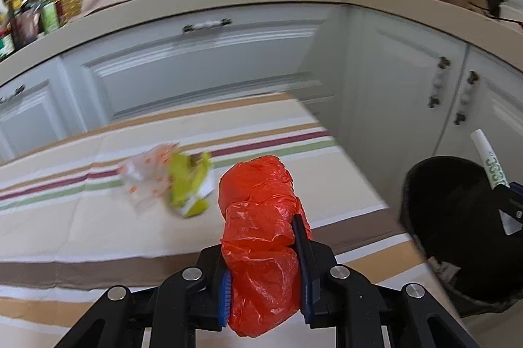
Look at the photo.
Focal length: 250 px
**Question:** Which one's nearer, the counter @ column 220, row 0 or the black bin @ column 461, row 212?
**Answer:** The black bin is nearer.

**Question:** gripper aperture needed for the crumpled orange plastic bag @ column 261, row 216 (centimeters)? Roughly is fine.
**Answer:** About 3 centimeters.

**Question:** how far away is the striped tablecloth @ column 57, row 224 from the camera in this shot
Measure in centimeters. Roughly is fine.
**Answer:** I'd estimate 19 centimeters.

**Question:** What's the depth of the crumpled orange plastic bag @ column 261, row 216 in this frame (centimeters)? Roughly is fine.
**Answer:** That's 11 centimeters.

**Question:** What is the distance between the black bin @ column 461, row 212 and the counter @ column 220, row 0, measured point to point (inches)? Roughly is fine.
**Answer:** I'd say 27 inches.

